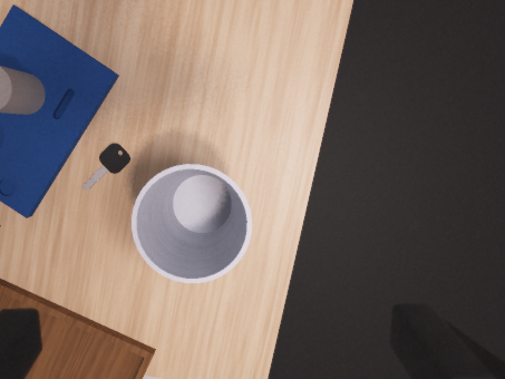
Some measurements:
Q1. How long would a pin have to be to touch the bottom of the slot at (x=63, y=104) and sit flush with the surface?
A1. 0.7 cm

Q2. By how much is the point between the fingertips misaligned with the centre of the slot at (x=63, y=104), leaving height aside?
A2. 14.3 cm

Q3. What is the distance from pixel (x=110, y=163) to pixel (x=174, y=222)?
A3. 6.9 cm

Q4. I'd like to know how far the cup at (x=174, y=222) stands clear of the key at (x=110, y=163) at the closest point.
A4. 4.0 cm

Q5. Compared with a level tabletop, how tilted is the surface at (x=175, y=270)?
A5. 83 deg

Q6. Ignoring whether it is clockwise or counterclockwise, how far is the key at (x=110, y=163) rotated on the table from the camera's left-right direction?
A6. 43 deg

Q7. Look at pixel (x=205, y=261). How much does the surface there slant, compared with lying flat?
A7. 84 deg

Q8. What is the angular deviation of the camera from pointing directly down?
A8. 6 deg

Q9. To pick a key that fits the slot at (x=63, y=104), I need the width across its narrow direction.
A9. 0.6 cm

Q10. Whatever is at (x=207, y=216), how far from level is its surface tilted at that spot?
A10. 0 deg

